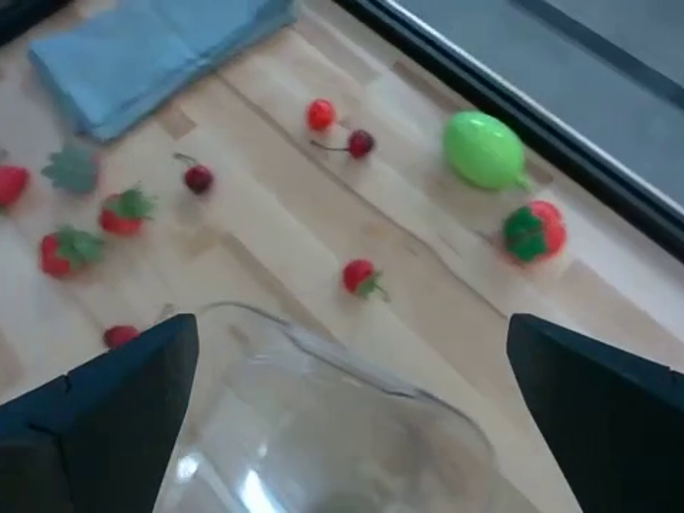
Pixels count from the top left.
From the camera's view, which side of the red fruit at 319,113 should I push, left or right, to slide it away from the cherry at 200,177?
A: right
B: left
B
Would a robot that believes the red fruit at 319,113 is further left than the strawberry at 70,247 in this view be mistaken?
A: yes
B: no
A
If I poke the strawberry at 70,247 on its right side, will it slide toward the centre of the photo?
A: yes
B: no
B
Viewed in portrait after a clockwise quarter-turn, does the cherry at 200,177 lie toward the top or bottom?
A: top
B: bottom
A
